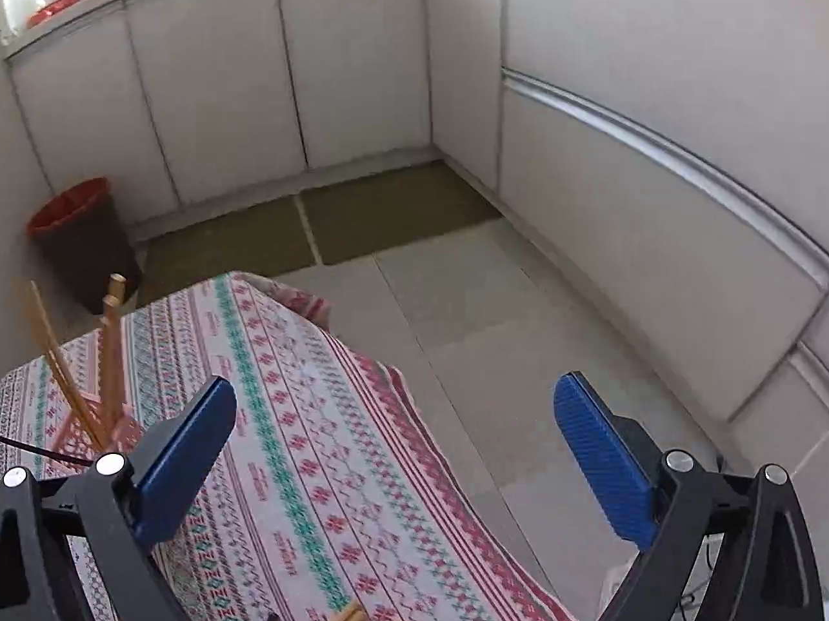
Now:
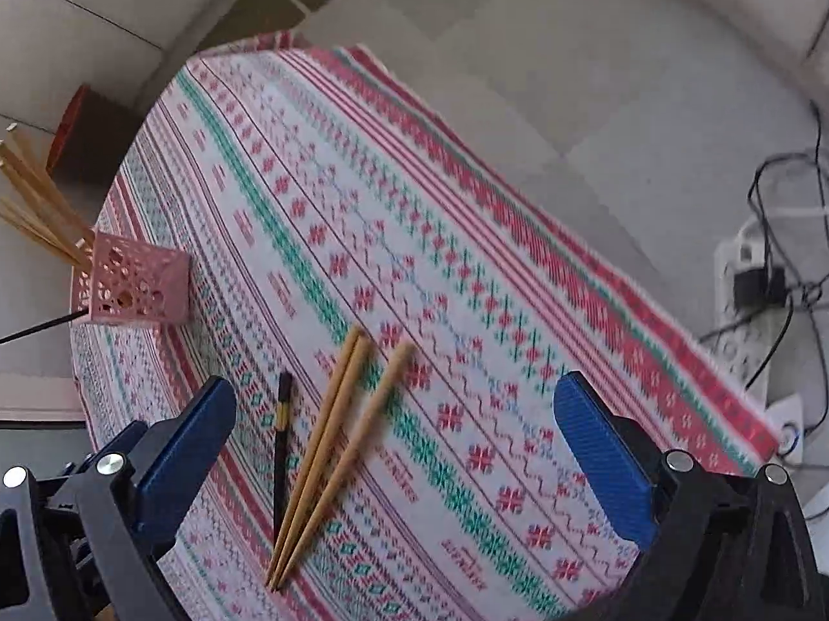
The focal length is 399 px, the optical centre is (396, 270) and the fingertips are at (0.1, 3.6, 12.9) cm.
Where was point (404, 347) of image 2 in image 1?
out of view
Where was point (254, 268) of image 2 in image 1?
[260, 521]
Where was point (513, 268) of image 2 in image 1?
[490, 590]
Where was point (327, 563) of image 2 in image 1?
out of view
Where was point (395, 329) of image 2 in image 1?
[389, 611]
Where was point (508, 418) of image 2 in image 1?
out of view
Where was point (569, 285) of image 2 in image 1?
[523, 603]
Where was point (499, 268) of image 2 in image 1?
[481, 589]
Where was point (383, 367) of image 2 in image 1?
out of view
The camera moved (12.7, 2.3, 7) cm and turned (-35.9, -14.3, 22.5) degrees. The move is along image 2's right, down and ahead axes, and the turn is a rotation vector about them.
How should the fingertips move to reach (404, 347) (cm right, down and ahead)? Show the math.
Same point in image 1: out of view, so can't triangulate
Depth by eye ≈ 22.0 cm
Right of the camera = (x − centre x) × depth / focal length = (404 − 396) × 22.0 / 399 = 0.4 cm
Down from the camera = (y − centre y) × depth / focal length = (347 − 270) × 22.0 / 399 = 4.2 cm
From the fingertips = (right, down, depth) − fingertips = (0.4, 4.2, 22.0) − (0.1, 3.6, 12.9) = (0.3, 0.6, 9.1) cm
Between the fingers? no
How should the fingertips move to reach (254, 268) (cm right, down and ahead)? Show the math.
Same point in image 1: (260, 521)
Lens distortion: significant, but it mostly cancels in the depth
Corrected for the turn = (260, 521) rotated by (35.9, 14.3, -22.5) degrees = (419, 254)
Disparity in x = 419 − 254 = 165 px
Pixels from centre = 419 − 396 = 23 px
Depth = (focal length × move right − pixels from centre × move ahead) / disparity = (399 × 12.7 − 23 × 7) / 165 = (5067.3 − 161) / 165 = 4906.3 / 165 = 29.7 cm
Right of the camera ≈ -11.1 cm
Down from the camera ≈ -0.1 cm
From the fingertips = (right, down, depth) − fingertips = (-11.1, -0.1, 29.7) − (0.1, 3.6, 12.9) = (-11.2, -3.7, 16.8) cm
Between the fingers? no
